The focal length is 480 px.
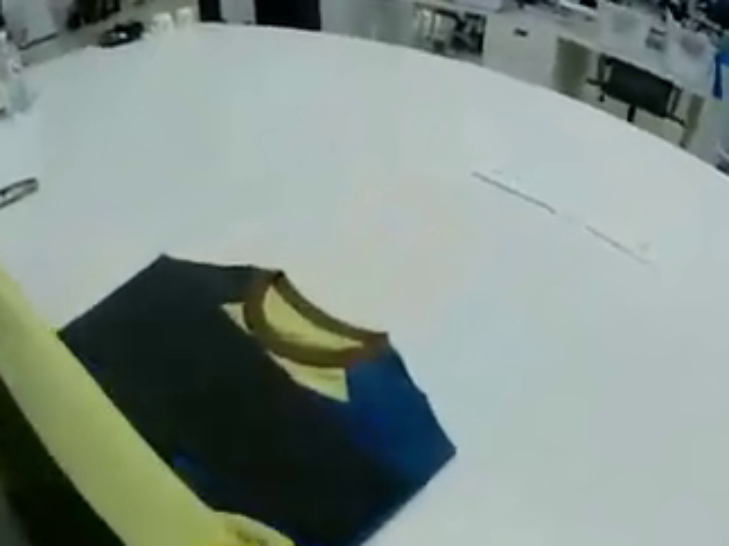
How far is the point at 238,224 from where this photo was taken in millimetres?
522

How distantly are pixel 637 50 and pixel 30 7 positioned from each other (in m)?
6.215

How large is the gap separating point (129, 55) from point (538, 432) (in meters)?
1.488

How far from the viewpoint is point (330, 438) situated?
31.9cm

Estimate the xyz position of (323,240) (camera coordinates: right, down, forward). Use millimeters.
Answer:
(-42, -35, 506)

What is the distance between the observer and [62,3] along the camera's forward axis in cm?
448.0

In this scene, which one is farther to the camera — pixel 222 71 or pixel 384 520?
pixel 222 71

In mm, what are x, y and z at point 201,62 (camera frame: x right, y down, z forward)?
(-391, -561, 1104)

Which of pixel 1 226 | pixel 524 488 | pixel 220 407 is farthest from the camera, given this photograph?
pixel 1 226

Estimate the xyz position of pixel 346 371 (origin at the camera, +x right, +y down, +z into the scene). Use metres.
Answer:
(-0.014, 0.077, 0.369)

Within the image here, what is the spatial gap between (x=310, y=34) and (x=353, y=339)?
1246 millimetres

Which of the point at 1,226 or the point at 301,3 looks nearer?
the point at 1,226

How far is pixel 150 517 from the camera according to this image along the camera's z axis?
11.6cm

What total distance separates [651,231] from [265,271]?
0.534m

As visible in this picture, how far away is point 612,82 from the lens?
2.707 metres

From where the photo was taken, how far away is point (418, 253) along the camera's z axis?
498 mm

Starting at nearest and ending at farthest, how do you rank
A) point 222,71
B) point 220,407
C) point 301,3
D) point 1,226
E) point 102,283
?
point 220,407
point 102,283
point 1,226
point 222,71
point 301,3

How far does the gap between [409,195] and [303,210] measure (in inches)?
5.39

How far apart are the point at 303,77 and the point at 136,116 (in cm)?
36.2

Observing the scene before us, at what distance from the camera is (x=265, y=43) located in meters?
1.250

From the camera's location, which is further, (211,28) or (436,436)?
(211,28)

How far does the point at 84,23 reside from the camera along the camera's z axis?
4781mm

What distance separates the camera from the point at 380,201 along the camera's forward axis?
0.574m
